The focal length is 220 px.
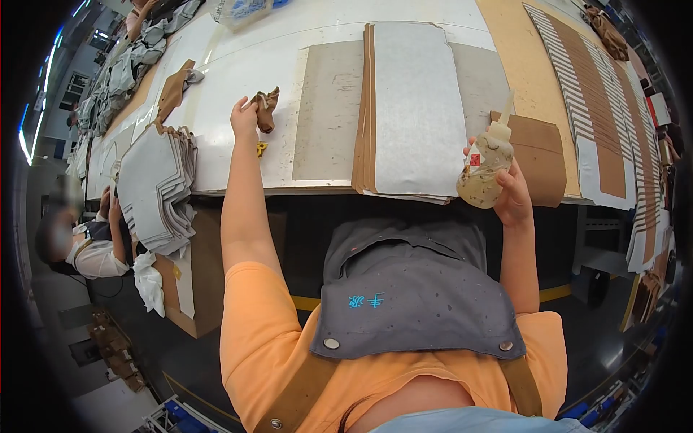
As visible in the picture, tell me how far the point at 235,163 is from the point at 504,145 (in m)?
0.41

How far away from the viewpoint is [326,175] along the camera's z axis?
1.426 feet

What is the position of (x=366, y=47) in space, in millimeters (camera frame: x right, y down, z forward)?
(33, -370, 409)

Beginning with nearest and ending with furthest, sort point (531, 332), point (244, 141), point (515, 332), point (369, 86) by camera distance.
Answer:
point (515, 332) → point (531, 332) → point (244, 141) → point (369, 86)

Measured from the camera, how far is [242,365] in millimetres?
140

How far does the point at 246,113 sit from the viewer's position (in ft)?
1.23

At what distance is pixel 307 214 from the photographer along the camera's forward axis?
174.1 centimetres

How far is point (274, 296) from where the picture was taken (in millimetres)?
223

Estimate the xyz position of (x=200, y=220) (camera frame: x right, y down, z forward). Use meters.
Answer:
(-0.435, 0.032, 0.529)

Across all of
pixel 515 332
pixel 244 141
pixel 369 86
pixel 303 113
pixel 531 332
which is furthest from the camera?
pixel 303 113

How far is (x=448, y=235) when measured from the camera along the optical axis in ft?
1.52

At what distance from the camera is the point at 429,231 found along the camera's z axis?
47.0cm

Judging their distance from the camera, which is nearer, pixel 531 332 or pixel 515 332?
pixel 515 332

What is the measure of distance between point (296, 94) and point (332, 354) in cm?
49.7

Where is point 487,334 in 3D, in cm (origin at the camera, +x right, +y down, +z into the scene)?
(14.3, 13.2, 17.4)

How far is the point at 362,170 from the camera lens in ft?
1.30

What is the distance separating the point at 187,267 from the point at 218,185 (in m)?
0.29

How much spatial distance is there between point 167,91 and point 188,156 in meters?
0.35

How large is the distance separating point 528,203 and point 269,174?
0.48 metres

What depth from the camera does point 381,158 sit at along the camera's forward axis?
0.39m

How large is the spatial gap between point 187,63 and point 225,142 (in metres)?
0.44

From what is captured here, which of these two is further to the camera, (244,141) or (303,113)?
(303,113)

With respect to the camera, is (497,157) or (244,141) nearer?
(497,157)
